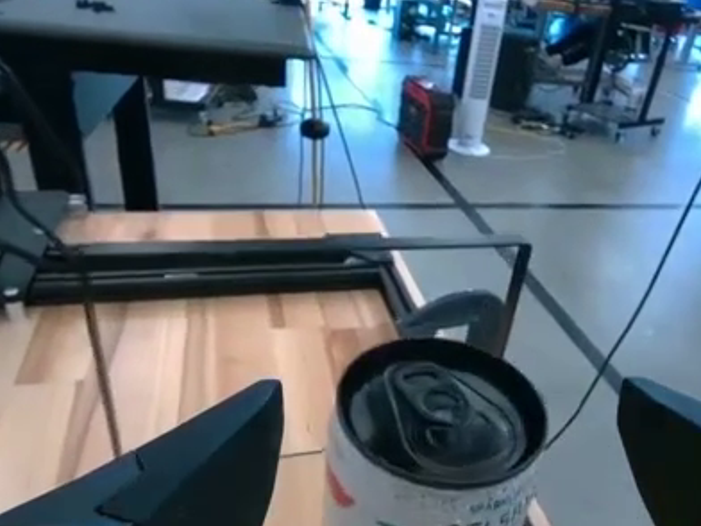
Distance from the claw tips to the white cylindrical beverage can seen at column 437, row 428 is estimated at 4 cm.
